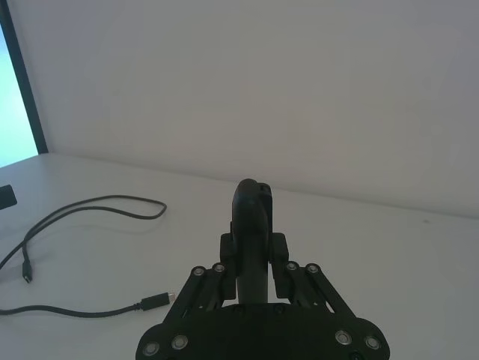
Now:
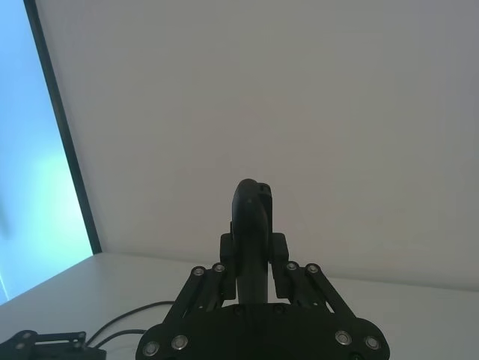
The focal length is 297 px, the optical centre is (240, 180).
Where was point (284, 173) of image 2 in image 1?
[242, 89]
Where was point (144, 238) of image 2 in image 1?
[95, 141]
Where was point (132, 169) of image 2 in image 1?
[87, 67]
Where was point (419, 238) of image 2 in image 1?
[346, 161]
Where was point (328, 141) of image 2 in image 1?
[286, 63]
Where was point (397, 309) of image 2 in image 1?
[317, 213]
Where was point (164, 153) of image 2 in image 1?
[123, 53]
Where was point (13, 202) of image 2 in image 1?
out of view
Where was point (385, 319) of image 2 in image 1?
[307, 219]
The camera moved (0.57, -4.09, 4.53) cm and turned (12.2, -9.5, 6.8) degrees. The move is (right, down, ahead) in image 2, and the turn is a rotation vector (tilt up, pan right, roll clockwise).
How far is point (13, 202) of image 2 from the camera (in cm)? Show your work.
Match in image 1: out of view, so can't triangulate
Depth by eye ≈ 106.9 cm
